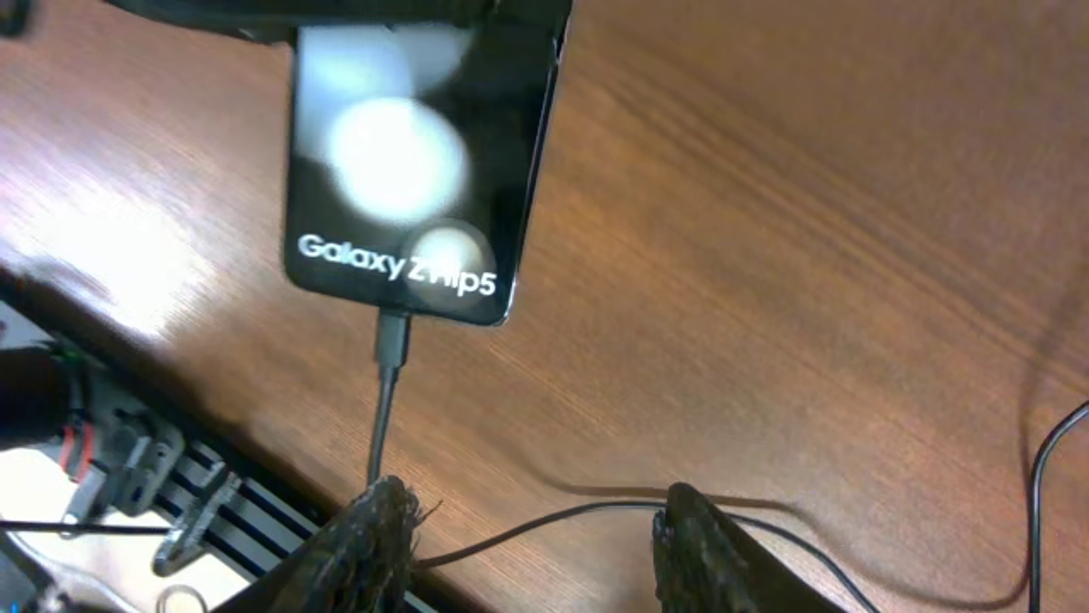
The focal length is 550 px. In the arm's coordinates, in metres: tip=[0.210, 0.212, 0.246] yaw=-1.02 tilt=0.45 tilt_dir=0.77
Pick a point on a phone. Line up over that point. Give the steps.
Phone: pixel (421, 101)
Where the gripper would land: (583, 366)
Gap right in the picture ≈ -0.037 m
Gap up in the picture ≈ 0.090 m
Picture right, in the arm's axes = (cos(yaw), sin(yaw)) = (cos(-1.02), sin(-1.02)) = (0.523, -0.852)
Picture up, in the arm's axes = (-sin(yaw), cos(yaw)) = (0.852, 0.523)
Move = gap right × picture right + gap up × picture up = -0.037 × (0.523, -0.852) + 0.090 × (0.852, 0.523) = (0.057, 0.079) m
Target = tip + move = (0.210, 0.212) + (0.057, 0.079) = (0.267, 0.291) m
Length of the move = √(0.057² + 0.079²) = 0.097 m
Lined up before the move (within 0.02 m)? 0.097 ≥ 0.02, so no
